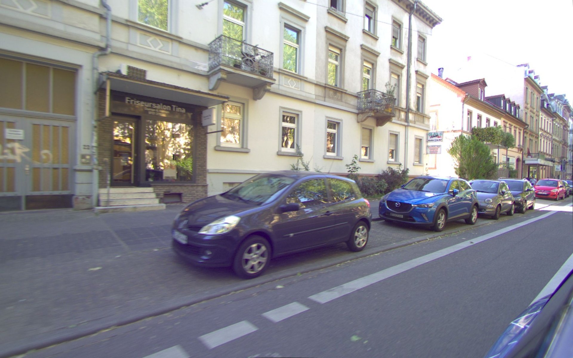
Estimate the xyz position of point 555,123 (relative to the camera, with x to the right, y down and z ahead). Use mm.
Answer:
(48824, -8972, 53053)

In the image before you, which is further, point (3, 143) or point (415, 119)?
point (415, 119)

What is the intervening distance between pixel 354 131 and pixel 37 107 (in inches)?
517

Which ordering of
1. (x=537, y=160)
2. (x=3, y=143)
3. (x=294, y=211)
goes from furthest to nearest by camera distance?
(x=537, y=160) > (x=3, y=143) > (x=294, y=211)

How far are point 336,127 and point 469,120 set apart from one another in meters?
18.4

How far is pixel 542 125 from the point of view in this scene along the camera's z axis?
46516 millimetres

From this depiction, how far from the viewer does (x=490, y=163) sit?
24.3 meters

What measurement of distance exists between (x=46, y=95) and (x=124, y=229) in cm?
450

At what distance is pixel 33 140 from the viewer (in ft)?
25.1

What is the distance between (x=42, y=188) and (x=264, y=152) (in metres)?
7.23

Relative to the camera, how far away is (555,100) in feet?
178

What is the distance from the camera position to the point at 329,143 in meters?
16.9

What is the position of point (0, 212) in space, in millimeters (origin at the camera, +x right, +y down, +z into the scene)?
(-6849, 853, 7179)

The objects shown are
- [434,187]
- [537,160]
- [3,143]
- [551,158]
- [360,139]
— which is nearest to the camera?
[3,143]

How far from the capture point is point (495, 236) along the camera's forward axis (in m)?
7.73

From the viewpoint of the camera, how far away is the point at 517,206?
1308 cm

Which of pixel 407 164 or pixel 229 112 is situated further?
pixel 407 164

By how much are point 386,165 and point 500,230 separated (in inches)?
379

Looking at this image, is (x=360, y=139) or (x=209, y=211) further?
(x=360, y=139)

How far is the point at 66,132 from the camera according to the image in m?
8.06

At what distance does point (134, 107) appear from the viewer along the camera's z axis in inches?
353

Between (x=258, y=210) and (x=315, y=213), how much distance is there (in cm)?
112

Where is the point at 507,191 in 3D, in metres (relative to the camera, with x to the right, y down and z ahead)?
(8.93, 0.63, 11.79)
